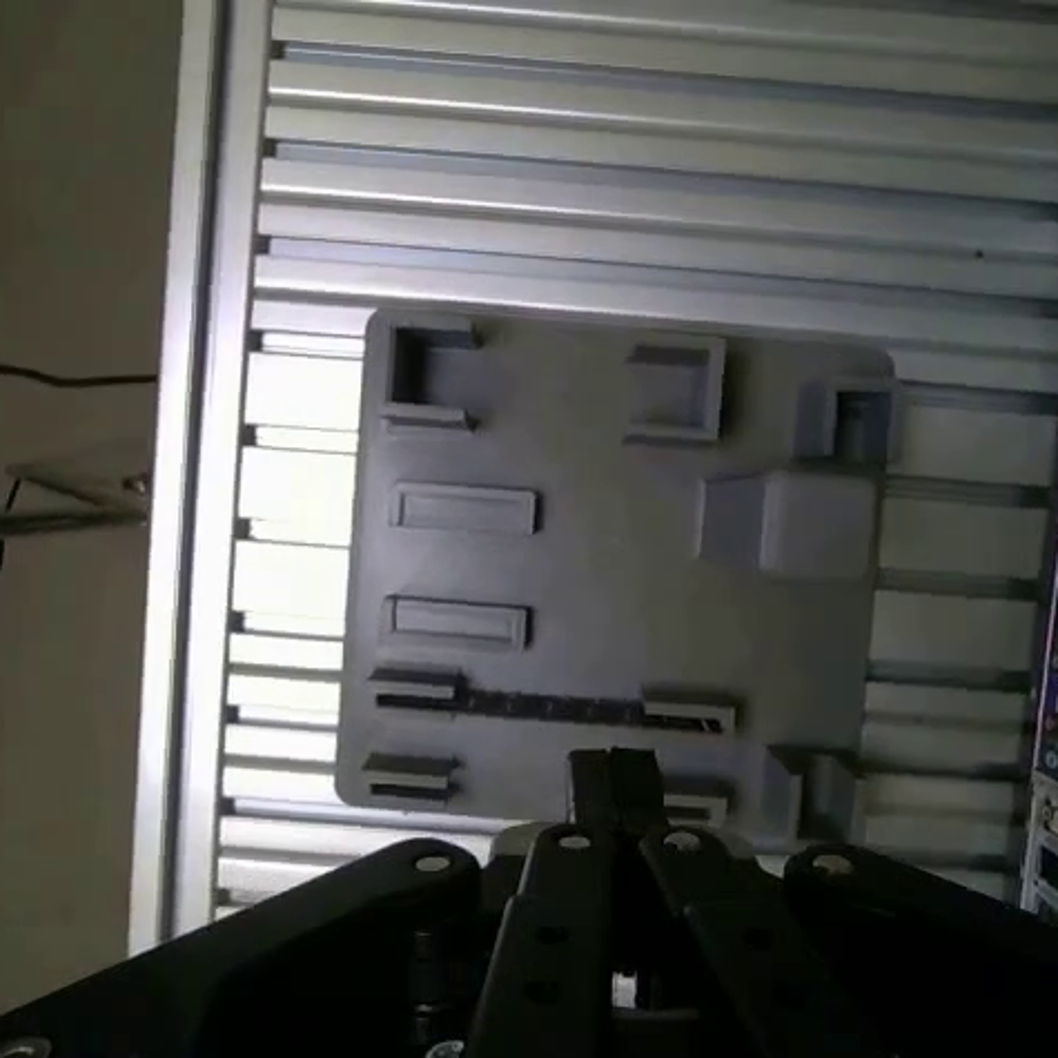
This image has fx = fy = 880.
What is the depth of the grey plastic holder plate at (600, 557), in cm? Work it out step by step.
True span ≈ 21.5 cm
Edges: (353, 555), (873, 599)
Apparent span = √((873 − 353)² + (599 − 555)²) = 522 px
Depth = focal length × true span ÷ apparent span = 880 × 21.5 ÷ 522 = 36.2 cm
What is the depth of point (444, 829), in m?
0.376
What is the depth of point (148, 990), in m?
0.085
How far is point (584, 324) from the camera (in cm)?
35.9
